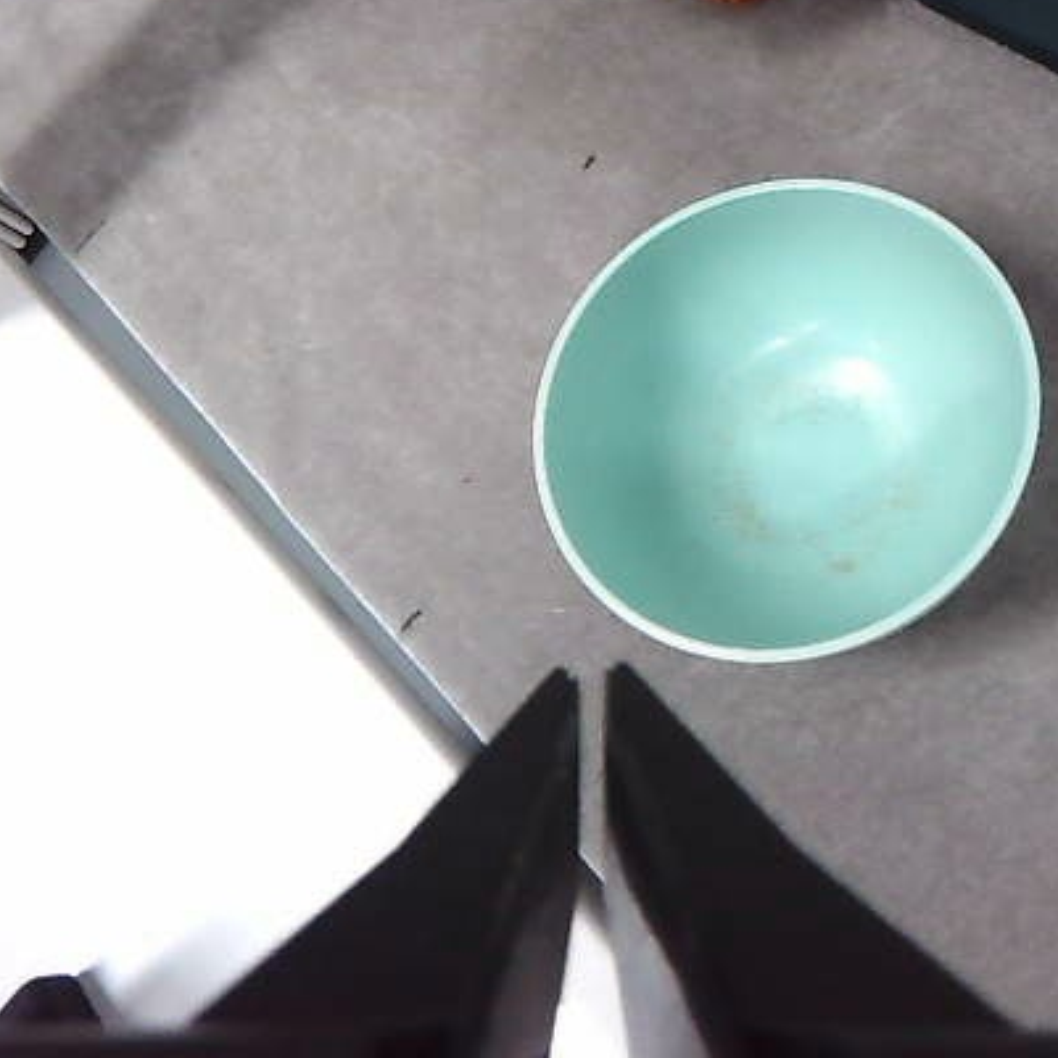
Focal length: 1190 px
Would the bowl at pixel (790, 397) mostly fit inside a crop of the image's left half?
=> No
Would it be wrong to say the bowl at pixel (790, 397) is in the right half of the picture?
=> No
